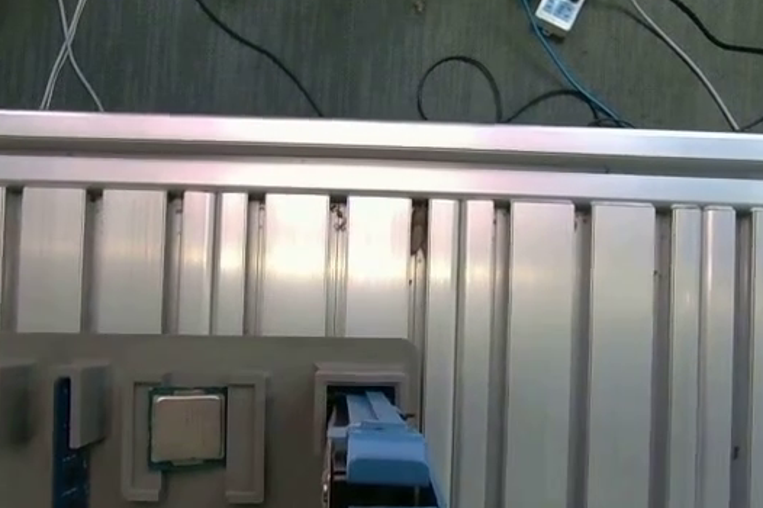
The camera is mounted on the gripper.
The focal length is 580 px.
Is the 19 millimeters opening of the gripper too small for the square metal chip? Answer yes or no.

yes

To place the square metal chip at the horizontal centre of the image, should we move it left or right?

right

